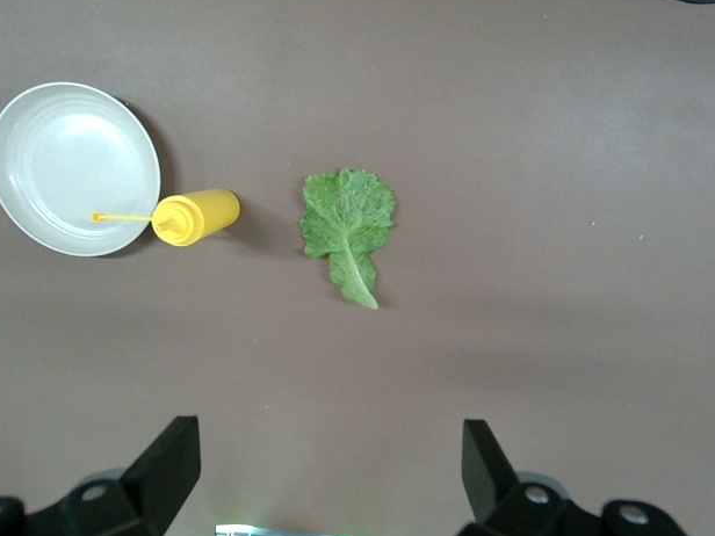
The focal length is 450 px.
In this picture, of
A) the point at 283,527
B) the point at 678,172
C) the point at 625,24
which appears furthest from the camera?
the point at 283,527

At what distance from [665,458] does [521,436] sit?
21.1cm

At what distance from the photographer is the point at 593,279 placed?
1.865 ft

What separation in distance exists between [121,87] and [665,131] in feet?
2.131

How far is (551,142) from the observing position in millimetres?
533

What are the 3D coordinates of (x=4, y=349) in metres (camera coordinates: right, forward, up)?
(-0.471, 0.602, -0.109)

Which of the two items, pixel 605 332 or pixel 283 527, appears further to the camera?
pixel 283 527

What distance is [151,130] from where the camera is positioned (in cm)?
53.7

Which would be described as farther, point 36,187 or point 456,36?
point 36,187

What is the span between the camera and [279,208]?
55.6 centimetres

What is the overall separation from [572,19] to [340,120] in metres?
0.289

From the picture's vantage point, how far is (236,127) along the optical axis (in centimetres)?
53.5

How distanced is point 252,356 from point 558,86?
508mm

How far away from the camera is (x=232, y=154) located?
0.542m

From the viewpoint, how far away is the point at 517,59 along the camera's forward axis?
51.3 cm

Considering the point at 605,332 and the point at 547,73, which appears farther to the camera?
the point at 605,332

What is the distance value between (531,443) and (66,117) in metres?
0.728

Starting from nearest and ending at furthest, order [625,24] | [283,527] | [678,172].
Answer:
[625,24], [678,172], [283,527]

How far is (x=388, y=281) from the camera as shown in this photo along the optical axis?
57.4cm

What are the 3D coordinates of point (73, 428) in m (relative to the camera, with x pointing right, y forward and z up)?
(-0.395, 0.627, -0.224)

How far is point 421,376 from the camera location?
23.69 inches

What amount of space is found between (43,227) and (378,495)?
56.7 centimetres

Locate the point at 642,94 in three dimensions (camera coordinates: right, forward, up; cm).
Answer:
(33.7, 51.9, 20.5)
